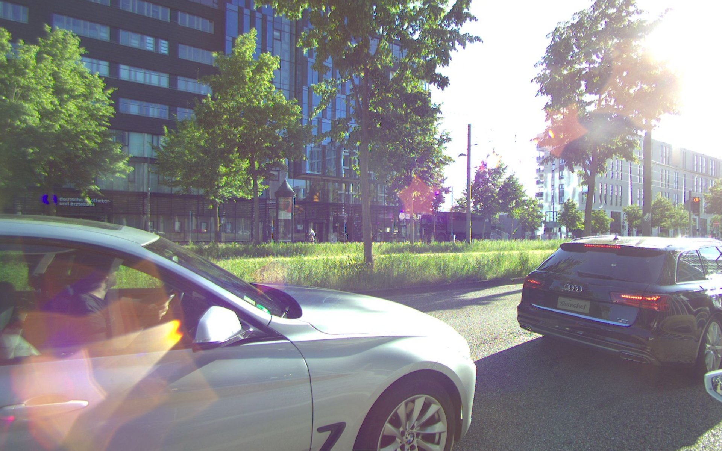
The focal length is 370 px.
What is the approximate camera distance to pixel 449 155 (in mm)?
23325

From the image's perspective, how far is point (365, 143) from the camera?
29.7ft

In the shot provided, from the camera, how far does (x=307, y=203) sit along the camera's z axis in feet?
182

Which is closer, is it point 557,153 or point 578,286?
point 578,286

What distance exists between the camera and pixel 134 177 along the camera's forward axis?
3790 centimetres

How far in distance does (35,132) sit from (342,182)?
41.8 meters

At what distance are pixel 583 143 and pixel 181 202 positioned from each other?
38651 millimetres

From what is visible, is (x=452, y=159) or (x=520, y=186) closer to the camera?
(x=452, y=159)

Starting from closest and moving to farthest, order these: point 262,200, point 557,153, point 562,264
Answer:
1. point 562,264
2. point 557,153
3. point 262,200

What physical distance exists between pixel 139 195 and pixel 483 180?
37166mm

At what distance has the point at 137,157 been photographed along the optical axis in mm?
37625

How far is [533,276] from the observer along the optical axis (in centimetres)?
474

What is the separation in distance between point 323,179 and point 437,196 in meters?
19.4

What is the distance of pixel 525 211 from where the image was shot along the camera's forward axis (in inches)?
1927

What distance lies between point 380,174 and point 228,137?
8.81 m

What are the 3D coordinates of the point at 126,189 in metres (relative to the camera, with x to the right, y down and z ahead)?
(-23.87, -3.73, 37.31)

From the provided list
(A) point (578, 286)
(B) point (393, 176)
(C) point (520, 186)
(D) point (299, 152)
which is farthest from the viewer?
(C) point (520, 186)

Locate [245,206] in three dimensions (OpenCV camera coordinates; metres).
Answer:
(-13.99, -2.51, 43.68)

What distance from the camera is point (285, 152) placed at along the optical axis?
1884cm

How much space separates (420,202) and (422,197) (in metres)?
1.92

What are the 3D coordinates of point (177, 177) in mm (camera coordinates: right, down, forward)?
(-13966, -3659, 27790)

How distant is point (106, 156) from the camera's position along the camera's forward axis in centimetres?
2714

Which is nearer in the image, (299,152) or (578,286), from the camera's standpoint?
(578,286)
